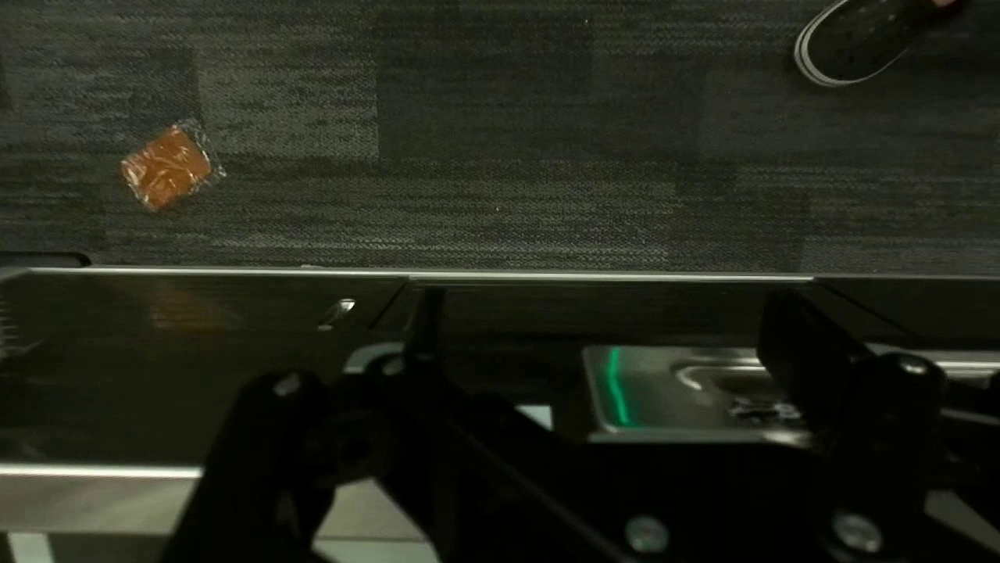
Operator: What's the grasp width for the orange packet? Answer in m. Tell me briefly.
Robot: I'd say 0.109m.
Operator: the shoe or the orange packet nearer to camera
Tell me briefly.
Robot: The shoe is nearer the lens.
